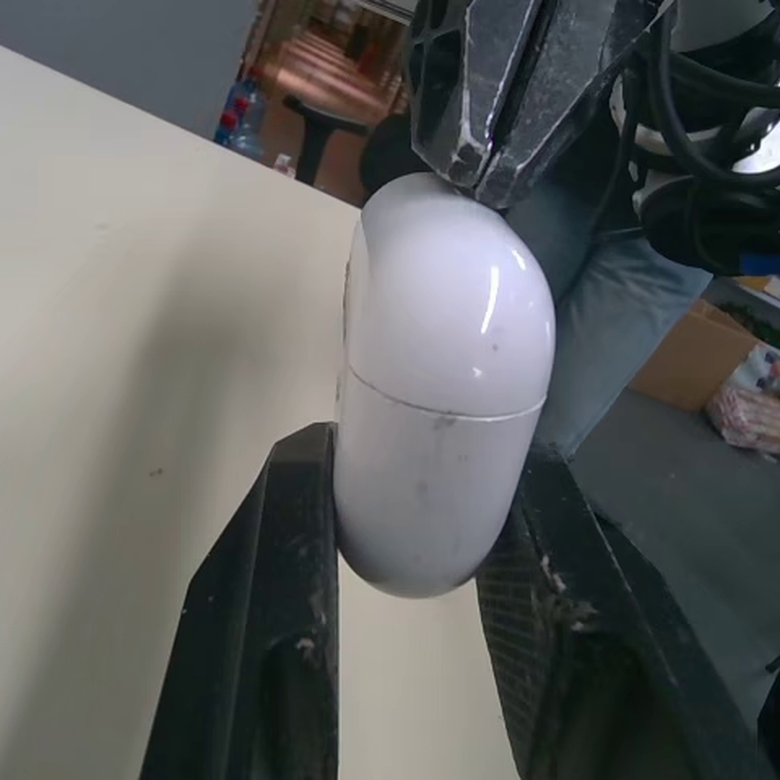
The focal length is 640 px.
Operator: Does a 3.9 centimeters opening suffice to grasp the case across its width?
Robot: Yes
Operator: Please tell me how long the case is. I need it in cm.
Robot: Around 4.4 centimeters
